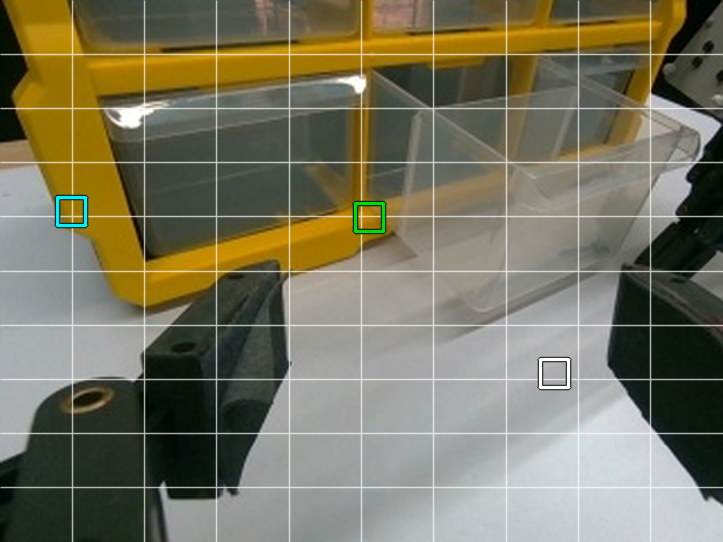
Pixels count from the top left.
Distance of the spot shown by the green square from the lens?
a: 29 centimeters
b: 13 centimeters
a
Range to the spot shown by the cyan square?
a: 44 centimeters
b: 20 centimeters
b
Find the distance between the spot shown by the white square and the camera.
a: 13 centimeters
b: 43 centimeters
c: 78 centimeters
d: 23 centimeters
d
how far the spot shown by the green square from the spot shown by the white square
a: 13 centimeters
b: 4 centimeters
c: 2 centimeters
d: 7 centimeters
a
